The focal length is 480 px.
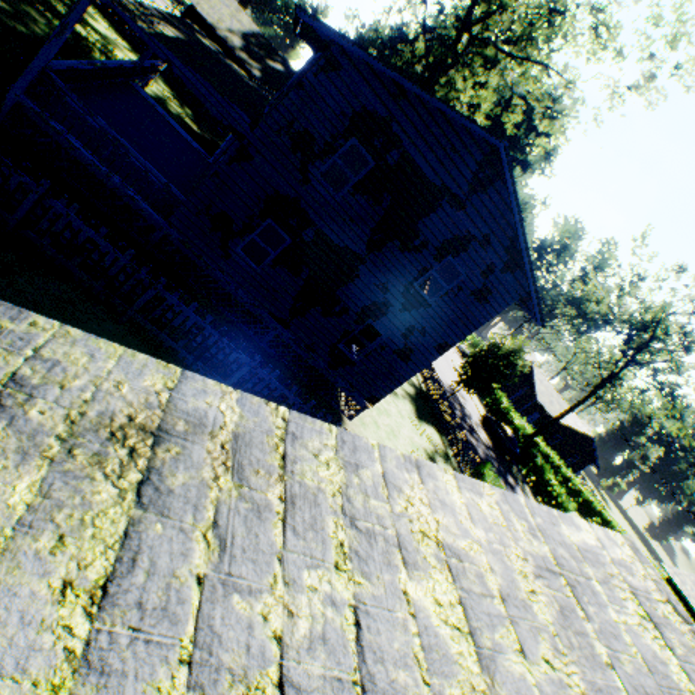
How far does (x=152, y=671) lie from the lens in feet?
5.46

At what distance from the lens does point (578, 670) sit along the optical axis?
2755 mm

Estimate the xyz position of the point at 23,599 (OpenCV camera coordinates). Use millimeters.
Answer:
(-1102, 851, 1625)

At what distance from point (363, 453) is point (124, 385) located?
1.59 metres

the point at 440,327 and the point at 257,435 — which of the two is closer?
the point at 257,435

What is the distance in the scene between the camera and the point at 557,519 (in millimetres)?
3998

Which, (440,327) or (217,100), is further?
(440,327)

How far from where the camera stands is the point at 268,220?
15.0 metres

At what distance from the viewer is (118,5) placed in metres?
12.0

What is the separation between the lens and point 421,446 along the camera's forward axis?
2535 centimetres

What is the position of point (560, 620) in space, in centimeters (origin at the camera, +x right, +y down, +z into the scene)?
(128, 165, 301)

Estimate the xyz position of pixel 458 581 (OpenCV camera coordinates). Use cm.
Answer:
(63, 133, 281)

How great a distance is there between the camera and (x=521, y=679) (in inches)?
98.1

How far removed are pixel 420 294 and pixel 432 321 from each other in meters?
1.22

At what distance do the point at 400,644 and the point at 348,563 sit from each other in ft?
1.39

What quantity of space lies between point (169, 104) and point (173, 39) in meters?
16.0

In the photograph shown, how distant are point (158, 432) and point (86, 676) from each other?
115 centimetres

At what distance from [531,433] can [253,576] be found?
171 ft

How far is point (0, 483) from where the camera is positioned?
74.1 inches

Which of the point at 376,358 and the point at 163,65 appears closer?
the point at 376,358

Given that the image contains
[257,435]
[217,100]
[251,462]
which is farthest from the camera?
[217,100]

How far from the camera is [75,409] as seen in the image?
235cm

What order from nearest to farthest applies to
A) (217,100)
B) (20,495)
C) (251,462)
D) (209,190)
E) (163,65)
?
(20,495)
(251,462)
(217,100)
(209,190)
(163,65)
